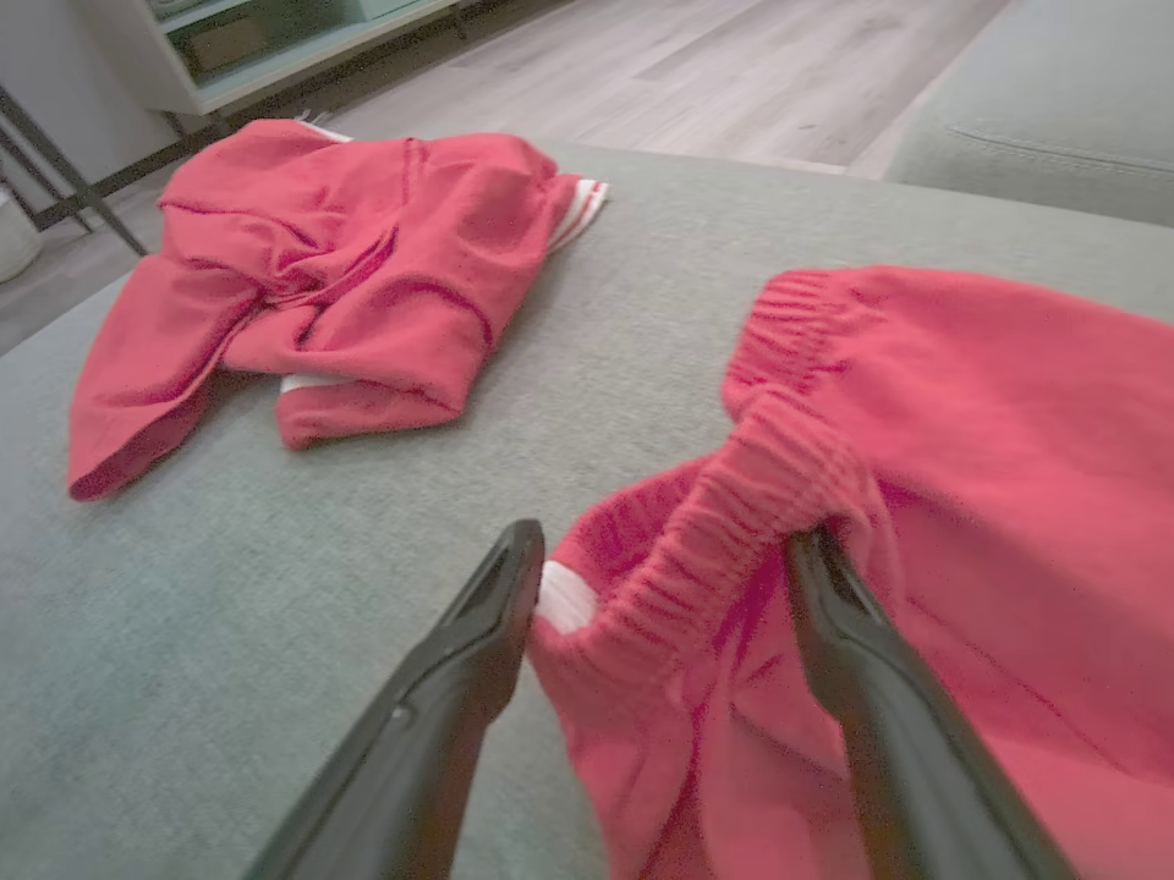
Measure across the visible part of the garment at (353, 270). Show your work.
Real size ≈ 22.1 cm
Edge pixels: (103, 325), (591, 219)
Size in pixels = √((591 − 103)² + (325 − 219)²) = 499 px
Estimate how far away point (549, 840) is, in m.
0.127
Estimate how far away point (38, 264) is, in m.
1.363
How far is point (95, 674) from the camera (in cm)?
17.8
